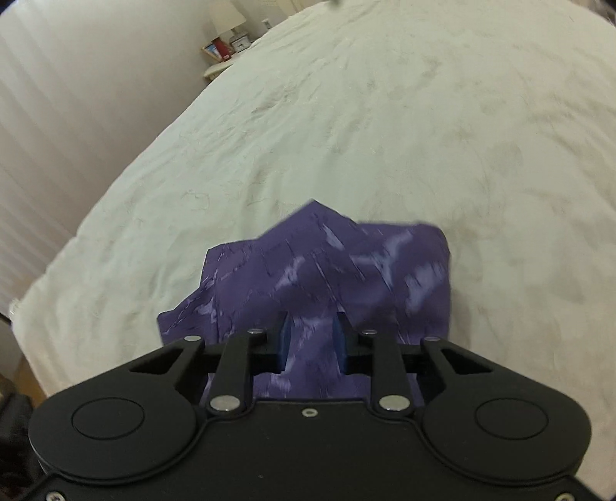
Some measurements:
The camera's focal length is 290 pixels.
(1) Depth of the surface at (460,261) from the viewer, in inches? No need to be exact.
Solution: The depth is 9 in.
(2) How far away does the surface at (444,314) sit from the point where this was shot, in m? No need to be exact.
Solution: Depth: 0.16 m.
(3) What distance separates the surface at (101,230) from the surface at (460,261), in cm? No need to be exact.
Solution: It's about 64 cm.
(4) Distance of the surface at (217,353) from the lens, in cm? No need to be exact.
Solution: 9 cm from the camera.
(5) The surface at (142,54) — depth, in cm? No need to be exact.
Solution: Maybe 103 cm.
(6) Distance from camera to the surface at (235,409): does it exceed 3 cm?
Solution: Yes.
